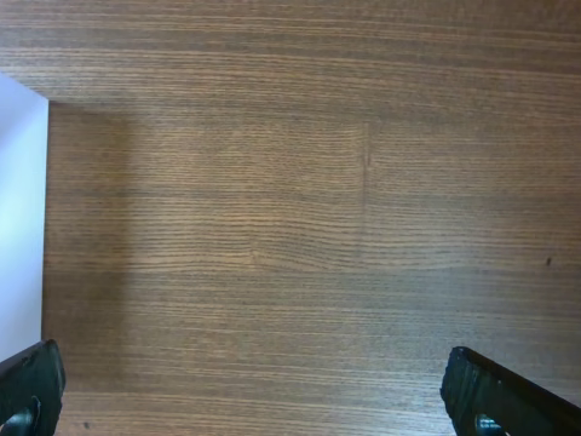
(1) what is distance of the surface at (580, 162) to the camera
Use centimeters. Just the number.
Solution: 29.4
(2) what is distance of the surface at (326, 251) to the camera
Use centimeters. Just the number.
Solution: 27.3
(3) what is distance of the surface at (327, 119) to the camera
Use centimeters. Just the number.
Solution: 27.3
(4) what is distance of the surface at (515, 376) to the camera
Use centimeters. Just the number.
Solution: 7.9
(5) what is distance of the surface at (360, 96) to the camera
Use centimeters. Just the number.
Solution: 27.6
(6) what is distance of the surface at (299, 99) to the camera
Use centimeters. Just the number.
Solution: 27.1
